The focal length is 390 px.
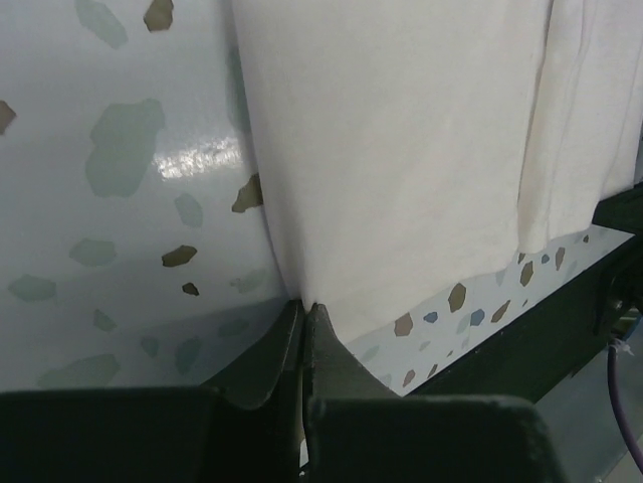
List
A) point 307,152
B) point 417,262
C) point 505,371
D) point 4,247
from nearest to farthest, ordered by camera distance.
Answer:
point 4,247, point 307,152, point 417,262, point 505,371

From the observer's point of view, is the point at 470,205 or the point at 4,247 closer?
the point at 4,247

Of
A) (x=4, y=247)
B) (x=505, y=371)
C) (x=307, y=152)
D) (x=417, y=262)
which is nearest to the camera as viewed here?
(x=4, y=247)

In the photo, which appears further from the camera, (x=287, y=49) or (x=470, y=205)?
(x=470, y=205)

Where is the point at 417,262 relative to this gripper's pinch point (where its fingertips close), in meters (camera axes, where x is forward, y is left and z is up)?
(0.029, -0.049, 0.017)

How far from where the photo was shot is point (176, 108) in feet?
0.34

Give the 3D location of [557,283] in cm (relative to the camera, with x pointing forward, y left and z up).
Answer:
(28.9, -17.0, -2.9)

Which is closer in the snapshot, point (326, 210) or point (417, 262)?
point (326, 210)

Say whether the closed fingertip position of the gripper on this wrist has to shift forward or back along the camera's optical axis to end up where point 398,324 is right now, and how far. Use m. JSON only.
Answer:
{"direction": "forward", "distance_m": 0.046}

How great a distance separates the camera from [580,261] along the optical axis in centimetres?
29.9

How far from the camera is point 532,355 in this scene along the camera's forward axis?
304mm

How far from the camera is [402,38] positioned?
13.3cm

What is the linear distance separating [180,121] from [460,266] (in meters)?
0.15

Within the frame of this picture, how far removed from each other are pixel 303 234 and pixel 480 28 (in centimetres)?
10.6

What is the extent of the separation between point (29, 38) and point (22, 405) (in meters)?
0.09

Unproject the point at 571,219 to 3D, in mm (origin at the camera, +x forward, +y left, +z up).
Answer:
(243, -152, 16)

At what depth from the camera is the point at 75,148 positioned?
94 millimetres

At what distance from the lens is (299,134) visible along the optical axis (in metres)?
0.12

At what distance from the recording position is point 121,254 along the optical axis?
0.11m

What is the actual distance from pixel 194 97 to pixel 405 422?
10.0 cm

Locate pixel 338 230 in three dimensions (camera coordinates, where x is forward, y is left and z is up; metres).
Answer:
(0.146, -0.004, 0.005)

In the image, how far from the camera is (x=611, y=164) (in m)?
0.24

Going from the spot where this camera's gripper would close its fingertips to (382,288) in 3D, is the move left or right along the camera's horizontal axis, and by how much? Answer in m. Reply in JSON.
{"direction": "right", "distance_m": 0.032}

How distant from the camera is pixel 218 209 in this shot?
0.393 feet

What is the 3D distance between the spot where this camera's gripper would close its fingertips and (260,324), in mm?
18

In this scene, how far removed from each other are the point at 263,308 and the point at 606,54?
22.0 cm
